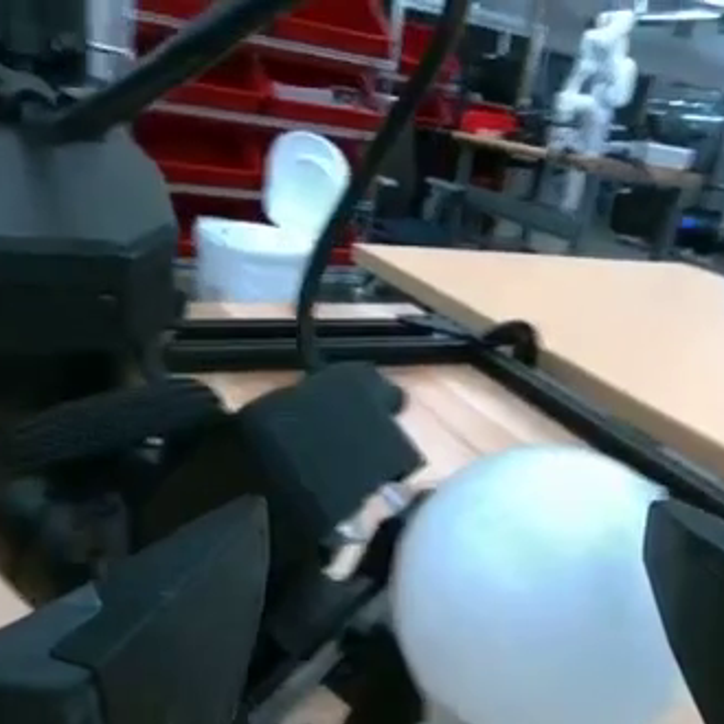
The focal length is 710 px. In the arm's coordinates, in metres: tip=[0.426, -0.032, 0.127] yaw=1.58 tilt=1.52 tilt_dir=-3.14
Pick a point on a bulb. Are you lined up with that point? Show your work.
Bulb: at (527, 621)
Going straight down, the gripper lands at: (422, 670)
Error right in the image ≈ 0.017 m
Error up in the image ≈ 0.002 m
Image right, in the arm's axes = (cos(yaw), sin(yaw)) = (cos(1.58), sin(1.58)) = (-0.009, 1.000)
Image up, in the arm's axes = (-sin(yaw), cos(yaw)) = (-1.000, -0.009)
Move = error right × image right + error up × image up = 0.017 × (-0.009, 1.000) + 0.002 × (-1.000, -0.009) = (-0.002, 0.017) m
New position = tip + move = (0.426, -0.032) + (-0.002, 0.017) = (0.424, -0.015) m
Length of the move = √((-0.002)² + 0.017²) = 0.017 m
Lined up (within 0.02 m)? 0.017 < 0.02, so yes
